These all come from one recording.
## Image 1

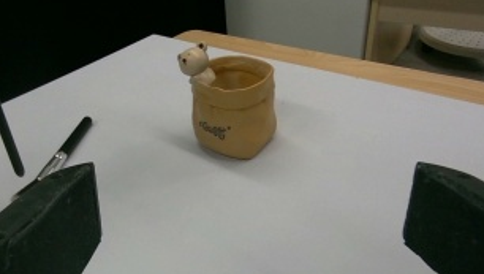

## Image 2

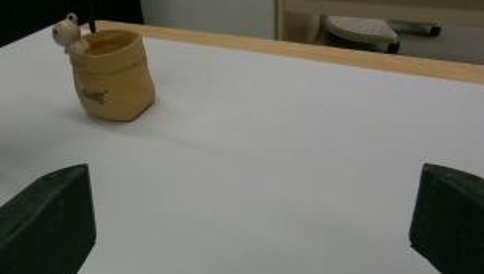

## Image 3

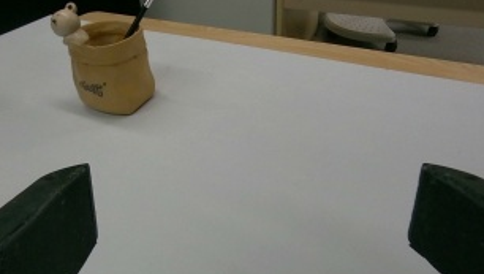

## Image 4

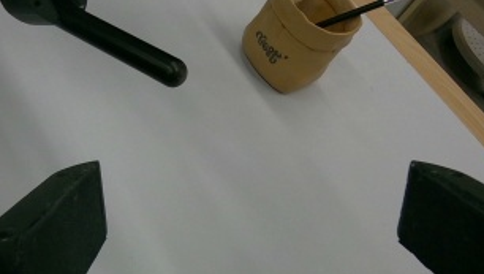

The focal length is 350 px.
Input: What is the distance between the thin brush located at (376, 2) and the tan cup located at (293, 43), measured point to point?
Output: Estimated: 2.9in.
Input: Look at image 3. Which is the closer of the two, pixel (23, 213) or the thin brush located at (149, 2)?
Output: Pixel (23, 213) is the nearer one.
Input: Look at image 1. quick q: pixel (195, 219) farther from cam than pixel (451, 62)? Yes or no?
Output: no
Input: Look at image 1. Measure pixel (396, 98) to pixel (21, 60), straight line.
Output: Roughly 40.6in in a straight line.
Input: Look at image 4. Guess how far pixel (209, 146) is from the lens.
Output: It's roughly 10.6in from the lens.
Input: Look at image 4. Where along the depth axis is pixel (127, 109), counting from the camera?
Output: That's 10.2in.
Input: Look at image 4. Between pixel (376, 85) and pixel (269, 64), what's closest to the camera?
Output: Going with pixel (269, 64).
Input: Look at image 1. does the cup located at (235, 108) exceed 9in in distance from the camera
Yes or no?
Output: yes
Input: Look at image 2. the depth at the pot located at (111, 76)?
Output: It's roughly 13.1in from the lens.
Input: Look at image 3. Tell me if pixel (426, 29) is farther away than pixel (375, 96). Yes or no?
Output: yes
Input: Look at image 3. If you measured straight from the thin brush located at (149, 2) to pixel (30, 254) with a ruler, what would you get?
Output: Estimated: 12.9in.
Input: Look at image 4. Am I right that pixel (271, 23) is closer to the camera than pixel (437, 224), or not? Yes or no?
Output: no
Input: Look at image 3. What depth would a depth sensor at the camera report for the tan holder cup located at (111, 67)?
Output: Looks like 12.8in.
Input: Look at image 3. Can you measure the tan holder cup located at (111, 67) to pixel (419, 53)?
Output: That's roughly 74.5in.
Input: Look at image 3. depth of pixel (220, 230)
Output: Roughly 9.3in from the viewpoint.
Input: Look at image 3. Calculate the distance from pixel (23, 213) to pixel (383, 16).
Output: The distance is about 60.5in.
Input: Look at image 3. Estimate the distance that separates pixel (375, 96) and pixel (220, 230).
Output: Straight line: 9.1in.
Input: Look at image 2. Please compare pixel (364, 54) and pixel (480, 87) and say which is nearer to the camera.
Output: Pixel (480, 87), by the look of it.
